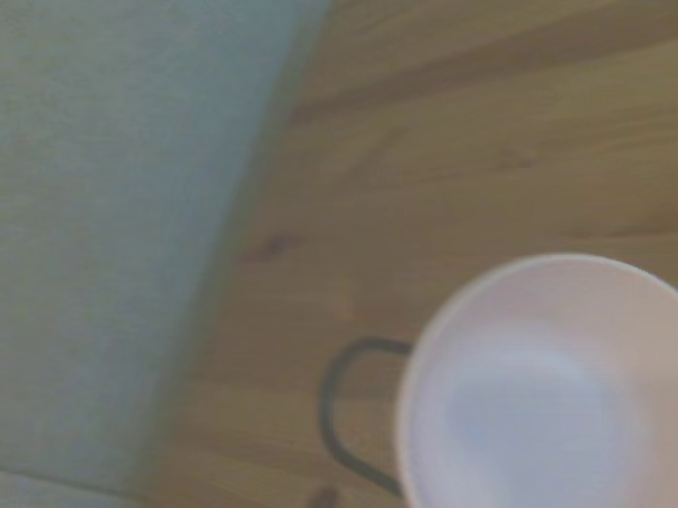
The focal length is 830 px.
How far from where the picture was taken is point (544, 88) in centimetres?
45.3

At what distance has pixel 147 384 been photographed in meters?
0.699

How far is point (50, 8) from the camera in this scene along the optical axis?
656mm

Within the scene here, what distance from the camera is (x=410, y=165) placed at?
52.0cm

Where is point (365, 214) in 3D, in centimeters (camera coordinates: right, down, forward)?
(1.7, -2.5, 53.5)

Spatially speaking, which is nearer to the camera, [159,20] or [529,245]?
[529,245]

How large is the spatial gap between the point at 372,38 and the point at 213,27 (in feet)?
0.633

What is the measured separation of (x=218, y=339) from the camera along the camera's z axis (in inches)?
24.20

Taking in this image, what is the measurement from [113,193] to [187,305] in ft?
0.384

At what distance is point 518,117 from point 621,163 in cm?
8.3

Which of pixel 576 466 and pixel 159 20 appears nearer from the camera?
pixel 576 466

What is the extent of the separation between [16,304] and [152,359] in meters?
0.123

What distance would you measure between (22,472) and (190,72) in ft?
1.170

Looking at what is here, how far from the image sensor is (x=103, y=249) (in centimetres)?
67.9

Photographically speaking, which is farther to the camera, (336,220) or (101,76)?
(101,76)

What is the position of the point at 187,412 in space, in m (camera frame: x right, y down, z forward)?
(-0.109, 0.115, 0.605)

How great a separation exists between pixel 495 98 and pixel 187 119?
1.105ft

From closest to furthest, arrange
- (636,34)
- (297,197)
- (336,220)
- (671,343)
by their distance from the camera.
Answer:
(671,343) < (636,34) < (336,220) < (297,197)

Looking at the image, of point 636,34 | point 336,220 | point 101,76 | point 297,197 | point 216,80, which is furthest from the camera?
point 216,80

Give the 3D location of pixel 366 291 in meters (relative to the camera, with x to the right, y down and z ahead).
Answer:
(0.017, 0.023, 0.502)

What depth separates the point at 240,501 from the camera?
0.514 metres

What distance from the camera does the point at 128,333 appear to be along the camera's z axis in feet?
2.264

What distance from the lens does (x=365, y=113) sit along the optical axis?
0.586m
